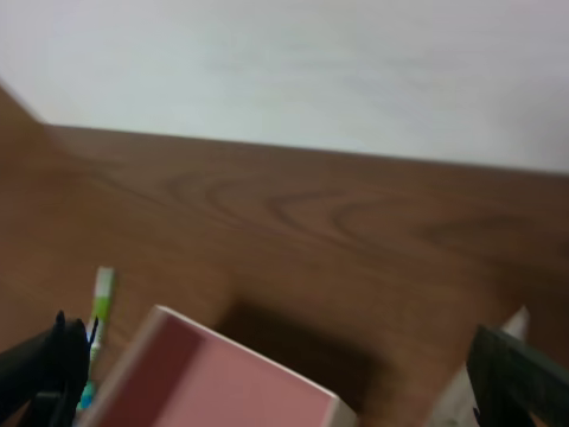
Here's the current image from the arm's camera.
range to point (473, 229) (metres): 0.40
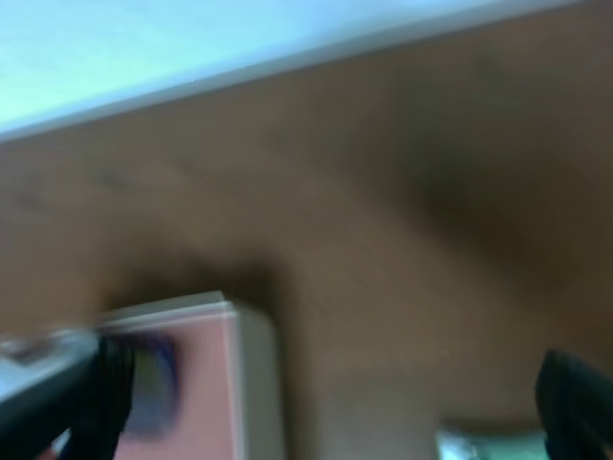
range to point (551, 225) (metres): 0.33
